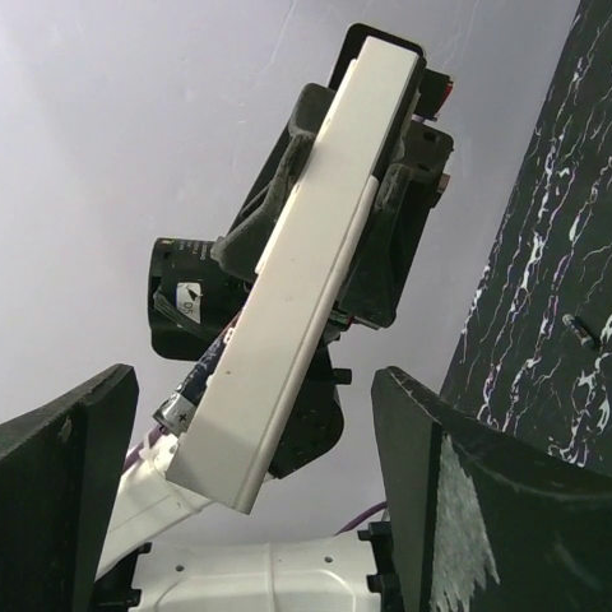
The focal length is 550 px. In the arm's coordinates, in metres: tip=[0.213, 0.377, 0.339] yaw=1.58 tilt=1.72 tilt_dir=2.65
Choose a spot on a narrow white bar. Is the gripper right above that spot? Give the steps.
Narrow white bar: at (221, 462)
Going straight down, the gripper lands at: (251, 376)
Offset right in the image ≈ -0.013 m
Offset up in the image ≈ -0.022 m
Image right, in the arm's axes = (cos(yaw), sin(yaw)) = (cos(1.58), sin(1.58)) = (-0.009, 1.000)
Image up, in the arm's axes = (-sin(yaw), cos(yaw)) = (-1.000, -0.009)
Move = offset right × image right + offset up × image up = -0.013 × (-0.009, 1.000) + (-0.022) × (-1.000, -0.009) = (0.022, -0.013) m
New position = tip + move = (0.213, 0.377) + (0.022, -0.013) = (0.235, 0.364) m
Distance to move = √(0.022² + (-0.013)²) = 0.026 m
Lined up (within 0.02 m)? 0.026 ≥ 0.02, so no
